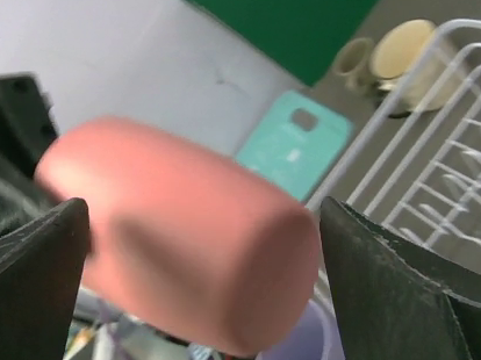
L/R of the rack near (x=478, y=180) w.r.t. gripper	right
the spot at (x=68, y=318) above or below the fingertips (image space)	below
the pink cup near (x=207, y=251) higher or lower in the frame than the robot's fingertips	lower
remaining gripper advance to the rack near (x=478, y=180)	19.3 cm
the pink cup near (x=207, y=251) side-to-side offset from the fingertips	right: 0.1 cm
